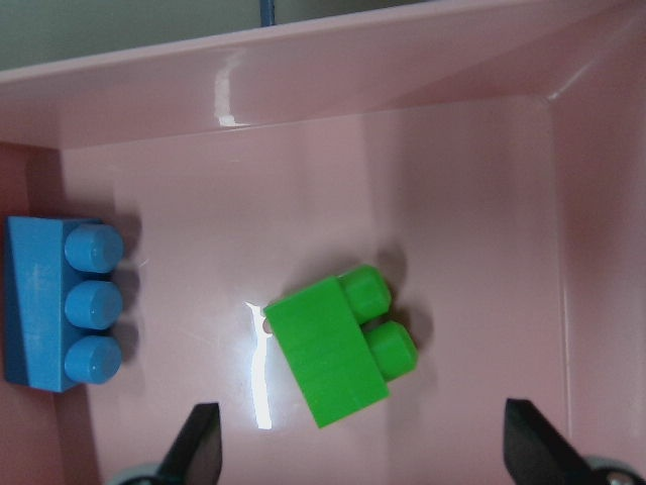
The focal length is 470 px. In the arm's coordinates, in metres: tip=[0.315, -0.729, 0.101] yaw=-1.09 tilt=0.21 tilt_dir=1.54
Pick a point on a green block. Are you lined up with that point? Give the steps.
Green block: pixel (339, 343)
Going straight down, the gripper lands at: (375, 361)
Gap right in the image: about -0.017 m
Gap up in the image: about 0.009 m
Image right, in the arm's axes = (cos(yaw), sin(yaw)) = (cos(-1.09), sin(-1.09)) = (0.462, -0.887)
Image up, in the arm's axes = (-sin(yaw), cos(yaw)) = (0.887, 0.462)
Move = gap right * image right + gap up * image up = -0.017 * (0.462, -0.887) + 0.009 * (0.887, 0.462) = (0.000, 0.019) m
Goal = tip + move = (0.315, -0.729) + (0.000, 0.019) = (0.315, -0.710) m
Length of the move = sqrt(0.000^2 + 0.019^2) = 0.019 m
Lined up (within 0.02 m)? 0.019 < 0.02, so yes
